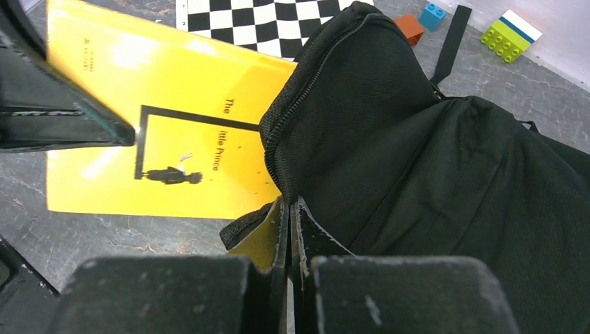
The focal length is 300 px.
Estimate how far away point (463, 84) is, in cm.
47.0
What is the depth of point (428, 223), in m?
0.333
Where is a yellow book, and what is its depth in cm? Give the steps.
Location: (174, 139)
Edges: (163, 216), (171, 27)
Apparent size = sqrt((171 - 163)^2 + (216 - 27)^2) = 189 px
Actual size ≈ 14.9 cm
Distance = focal length * actual size / apparent size = 300 * 14.9 / 189 = 23.7 cm
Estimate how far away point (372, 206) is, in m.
0.334
